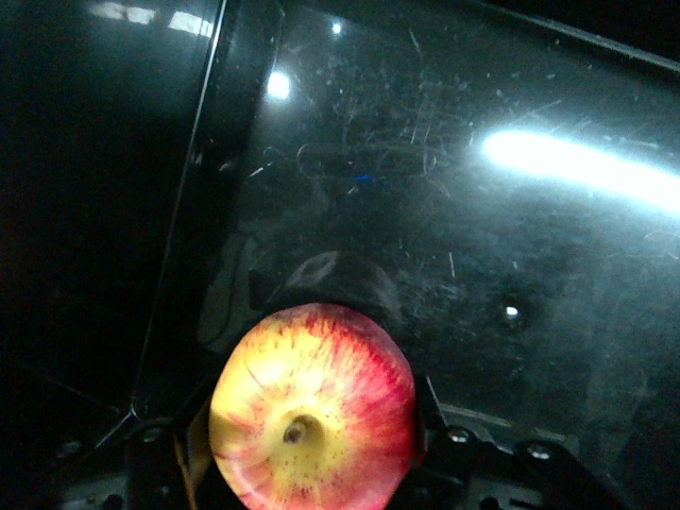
<question>Give the depth of the apple at column 312, row 409 relative to the camera.</question>
<answer>4.7 in</answer>
<question>What depth does the camera see point column 218, row 205 at?</question>
<answer>6.8 in</answer>
<question>How far from the camera would you say point column 4, row 209 is?</question>
<answer>3.7 in</answer>
<question>Please tell me the depth of point column 581, row 305 as seen from the camera.</question>
<answer>6.6 in</answer>
<question>Report the depth value at point column 22, row 175.</question>
<answer>3.8 in</answer>
<question>distance camera point column 256, row 377</question>
<answer>4.8 in</answer>
<question>Report the depth value at point column 651, row 31.</question>
<answer>5.4 in</answer>
<question>Compute the depth of point column 628, row 391 in camera coordinates.</question>
<answer>6.9 in</answer>
